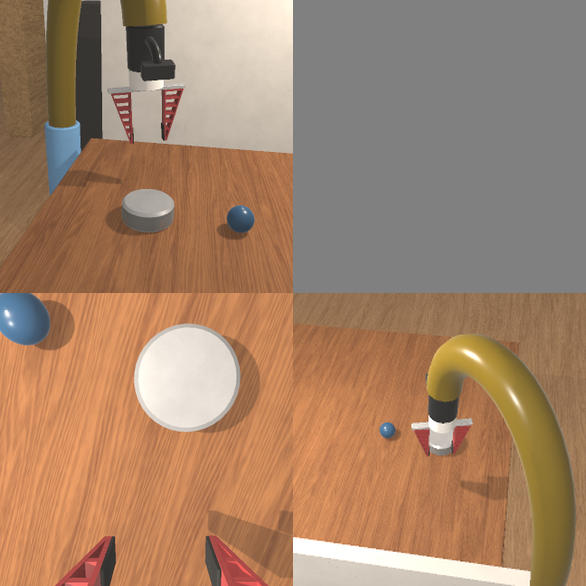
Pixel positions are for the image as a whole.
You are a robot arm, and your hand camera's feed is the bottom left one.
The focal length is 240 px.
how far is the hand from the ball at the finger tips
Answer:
19.7 cm.
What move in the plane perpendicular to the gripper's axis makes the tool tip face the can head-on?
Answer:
2.1 cm right, 10.7 cm up.
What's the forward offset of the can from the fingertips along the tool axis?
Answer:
6.1 cm.
